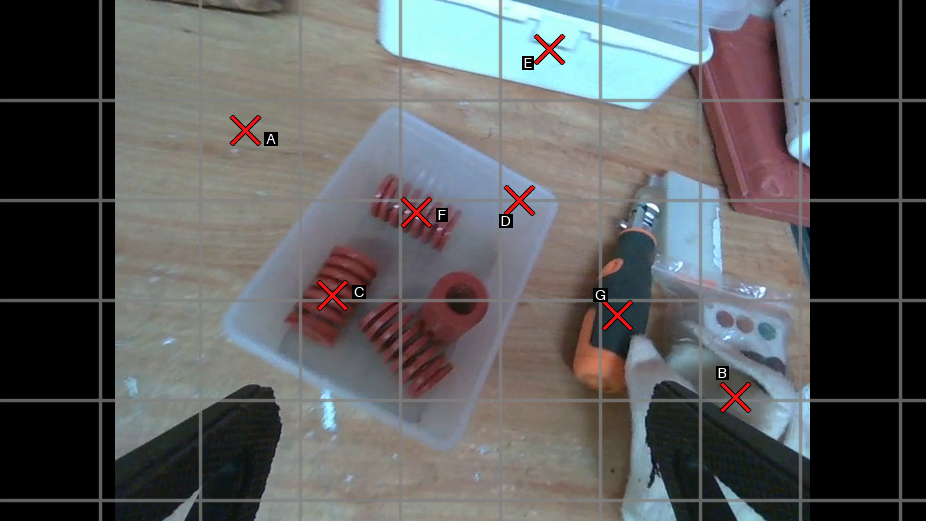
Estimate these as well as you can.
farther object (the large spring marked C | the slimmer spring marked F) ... the slimmer spring
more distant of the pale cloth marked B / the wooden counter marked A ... the wooden counter
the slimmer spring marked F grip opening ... 2.8 cm
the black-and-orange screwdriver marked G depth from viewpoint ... 25.8 cm
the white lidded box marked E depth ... 32.2 cm
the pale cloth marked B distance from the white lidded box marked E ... 26.6 cm
